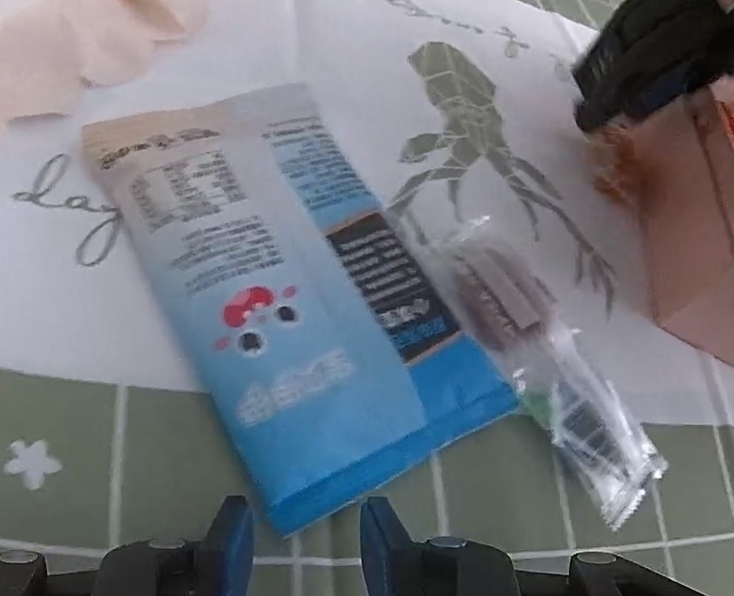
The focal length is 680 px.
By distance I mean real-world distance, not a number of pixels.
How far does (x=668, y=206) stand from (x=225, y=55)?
211mm

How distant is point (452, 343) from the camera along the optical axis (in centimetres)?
21.0

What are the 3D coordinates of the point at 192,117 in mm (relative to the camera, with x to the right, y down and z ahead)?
(-60, -64, 227)

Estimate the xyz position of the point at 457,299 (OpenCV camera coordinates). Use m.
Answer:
(0.031, 0.000, 0.231)

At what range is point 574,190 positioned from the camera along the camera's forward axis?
30.8 cm

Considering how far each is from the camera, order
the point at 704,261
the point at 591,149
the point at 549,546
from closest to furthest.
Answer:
the point at 549,546, the point at 704,261, the point at 591,149

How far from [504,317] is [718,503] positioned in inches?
4.73

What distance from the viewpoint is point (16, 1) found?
0.205 m

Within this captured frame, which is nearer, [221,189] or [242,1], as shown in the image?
[221,189]

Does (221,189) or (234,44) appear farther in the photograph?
(234,44)

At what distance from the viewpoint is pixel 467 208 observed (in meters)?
0.270

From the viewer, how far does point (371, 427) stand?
189 mm

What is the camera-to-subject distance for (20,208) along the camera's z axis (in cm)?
19.4

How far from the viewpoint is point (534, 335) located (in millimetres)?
240

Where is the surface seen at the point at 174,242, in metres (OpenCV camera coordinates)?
(-0.057, -0.017, 0.196)

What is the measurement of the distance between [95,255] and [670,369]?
0.228m

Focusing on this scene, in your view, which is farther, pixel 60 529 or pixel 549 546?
pixel 549 546

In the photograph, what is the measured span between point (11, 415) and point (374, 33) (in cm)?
24.7

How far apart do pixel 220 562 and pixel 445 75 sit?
0.277 m

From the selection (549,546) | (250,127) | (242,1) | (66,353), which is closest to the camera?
(66,353)

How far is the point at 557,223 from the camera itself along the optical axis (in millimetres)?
288

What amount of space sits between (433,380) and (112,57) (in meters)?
0.171

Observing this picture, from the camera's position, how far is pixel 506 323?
0.235 meters
